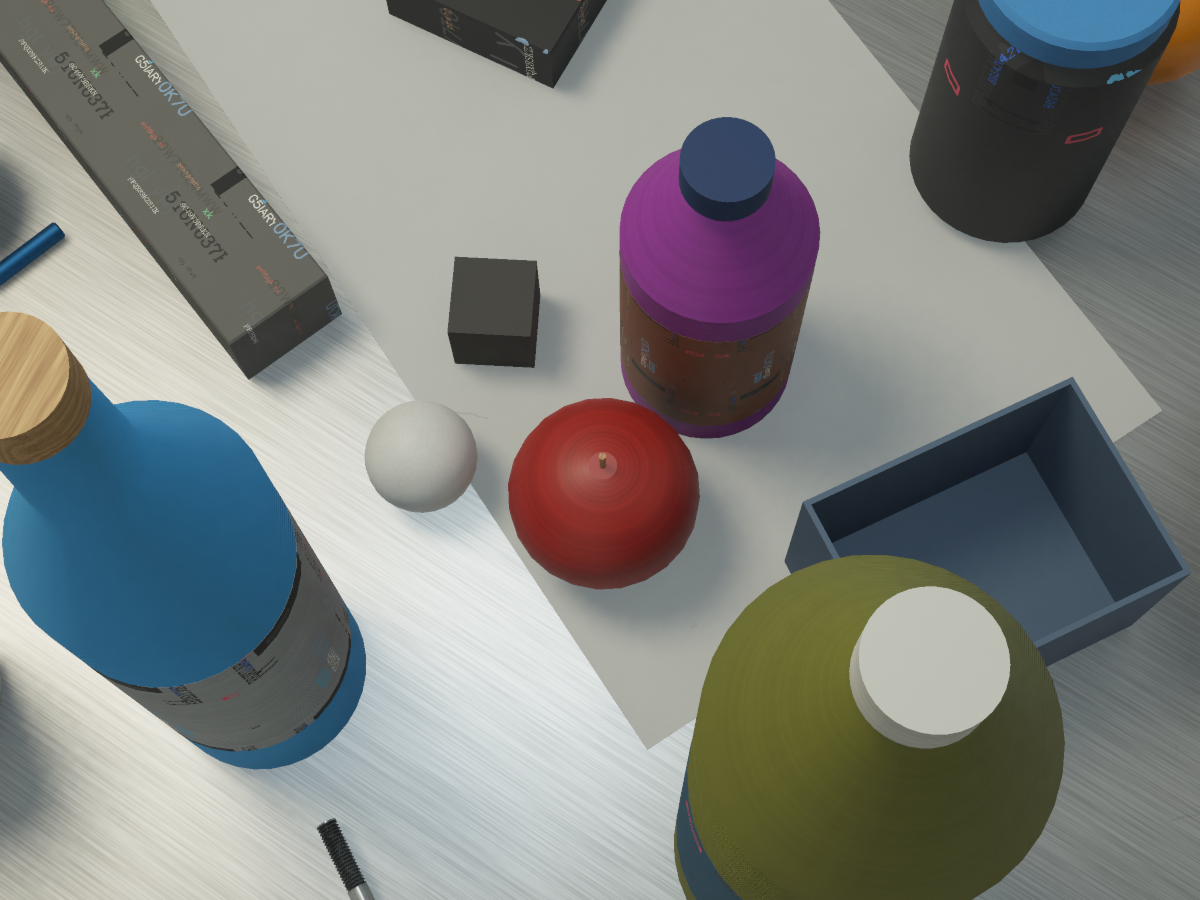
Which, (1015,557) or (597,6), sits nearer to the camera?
(1015,557)

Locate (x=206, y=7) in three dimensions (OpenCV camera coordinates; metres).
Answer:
(-0.170, -0.191, 0.765)

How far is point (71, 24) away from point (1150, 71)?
42.2 centimetres

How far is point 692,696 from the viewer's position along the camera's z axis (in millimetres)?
663

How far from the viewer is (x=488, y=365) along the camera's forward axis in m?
0.708

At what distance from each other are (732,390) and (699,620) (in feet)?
0.297

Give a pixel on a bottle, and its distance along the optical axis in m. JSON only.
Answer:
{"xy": [868, 742], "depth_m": 0.372}

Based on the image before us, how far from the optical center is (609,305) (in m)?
0.716

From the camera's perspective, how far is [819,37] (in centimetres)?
75.6

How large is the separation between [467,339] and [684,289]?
128 mm

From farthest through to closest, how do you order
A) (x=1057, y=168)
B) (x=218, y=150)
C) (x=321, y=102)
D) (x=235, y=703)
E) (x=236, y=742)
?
(x=321, y=102) → (x=218, y=150) → (x=1057, y=168) → (x=236, y=742) → (x=235, y=703)

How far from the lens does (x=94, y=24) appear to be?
720 mm

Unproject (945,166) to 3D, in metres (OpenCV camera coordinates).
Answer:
(0.134, -0.110, 0.688)

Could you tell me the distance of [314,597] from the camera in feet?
1.830

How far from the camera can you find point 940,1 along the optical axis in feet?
2.499

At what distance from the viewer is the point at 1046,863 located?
642mm

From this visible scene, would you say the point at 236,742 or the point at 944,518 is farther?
the point at 944,518

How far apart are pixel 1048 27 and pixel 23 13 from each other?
0.409 m

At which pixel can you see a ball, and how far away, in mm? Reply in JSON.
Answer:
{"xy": [421, 456], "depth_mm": 652}
